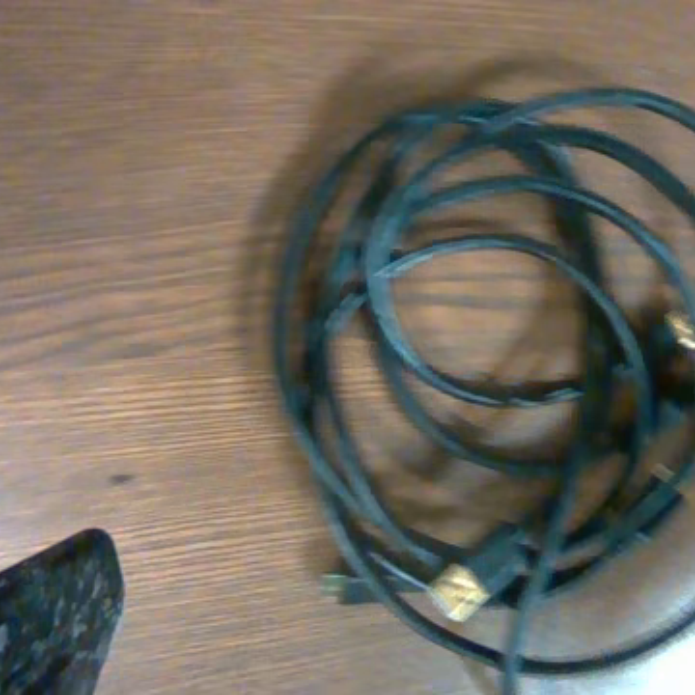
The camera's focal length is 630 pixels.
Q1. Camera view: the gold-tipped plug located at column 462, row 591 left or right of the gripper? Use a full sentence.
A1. It's right for the gold-tipped plug located at column 462, row 591.

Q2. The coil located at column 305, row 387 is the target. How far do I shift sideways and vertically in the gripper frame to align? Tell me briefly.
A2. It's 4cm left and 3cm down.

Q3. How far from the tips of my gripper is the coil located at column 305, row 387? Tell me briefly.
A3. Approximately 13cm.

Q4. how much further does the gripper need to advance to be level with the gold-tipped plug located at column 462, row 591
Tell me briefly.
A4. 8cm.

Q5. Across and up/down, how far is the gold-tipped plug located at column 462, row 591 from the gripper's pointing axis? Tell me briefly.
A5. Move the gripper 1cm right and 10cm down.

